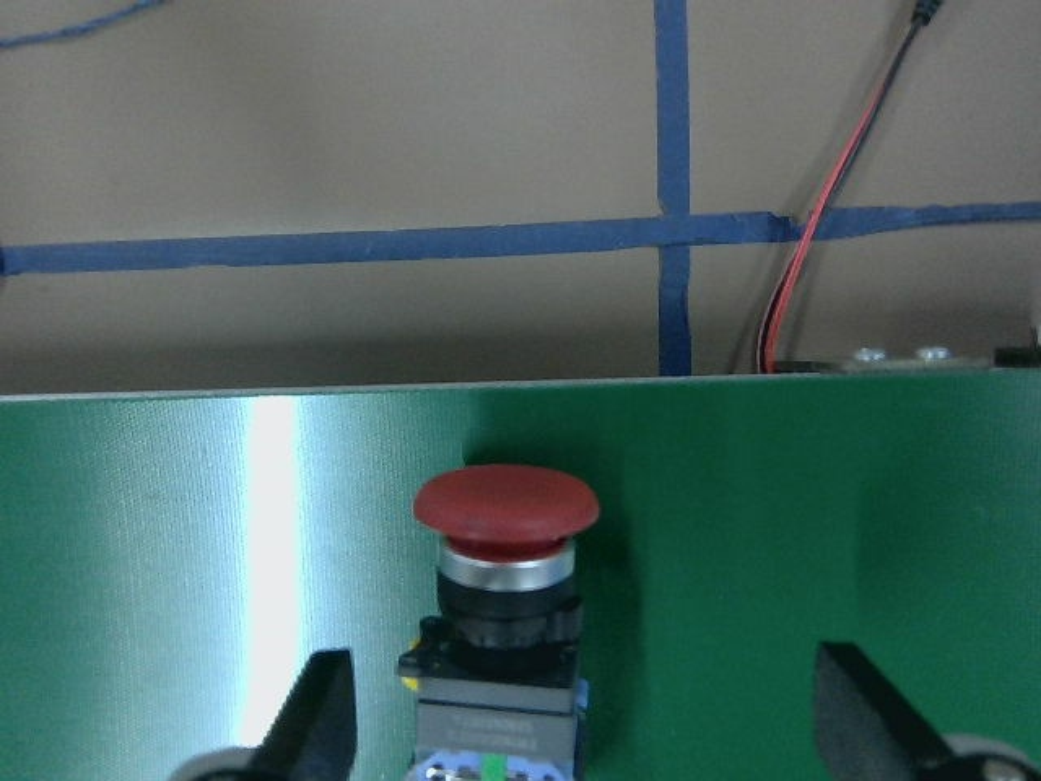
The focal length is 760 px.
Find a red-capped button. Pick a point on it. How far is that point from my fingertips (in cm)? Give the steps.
Where the fingertips would meet: pixel (579, 663), depth ≈ 16.0 cm
Red-capped button: pixel (496, 511), depth ≈ 15.9 cm
Ahead = object depth − fingertip depth = 15.9 − 16.0 = -0.1 cm
Right of the fingertips ≈ -1.7 cm
Down from the fingertips ≈ -3.2 cm
Straight-line distance = √(ahead² + right² + down²) = √((-0.1)² + (-1.7)² + (-3.2)²) = 3.6 cm
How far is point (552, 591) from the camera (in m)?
0.161
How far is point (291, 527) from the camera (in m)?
0.189
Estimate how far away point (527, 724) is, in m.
0.157
